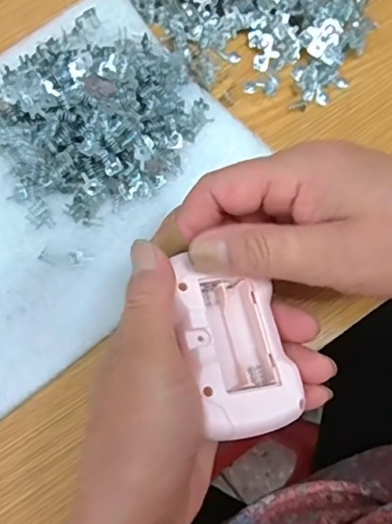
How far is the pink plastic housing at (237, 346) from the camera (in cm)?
23.2
